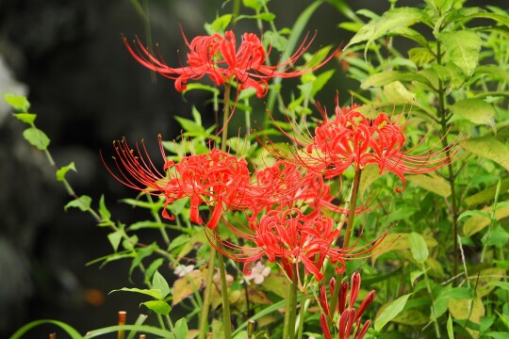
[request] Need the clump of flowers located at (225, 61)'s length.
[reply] About 175 mm.
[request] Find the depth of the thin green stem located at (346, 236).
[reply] About 1025 mm.
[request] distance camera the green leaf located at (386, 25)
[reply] About 1163 mm.
